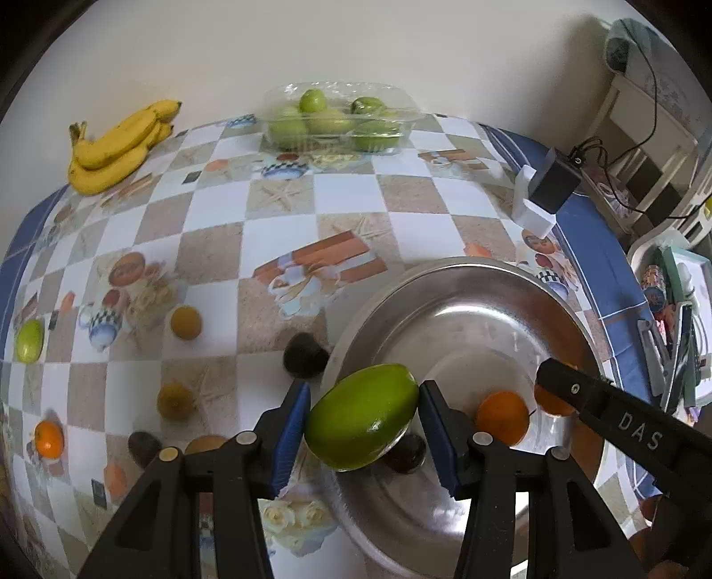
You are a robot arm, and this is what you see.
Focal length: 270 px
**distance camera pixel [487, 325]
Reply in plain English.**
That's 20.4 cm.

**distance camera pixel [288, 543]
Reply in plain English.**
That's 12.5 cm.

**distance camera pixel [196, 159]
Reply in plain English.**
That's 26.7 cm.

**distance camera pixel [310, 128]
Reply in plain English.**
That's 23.9 cm.

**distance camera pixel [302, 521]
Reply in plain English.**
That's 13.4 cm.

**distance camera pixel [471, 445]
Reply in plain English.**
That's 7.4 cm.

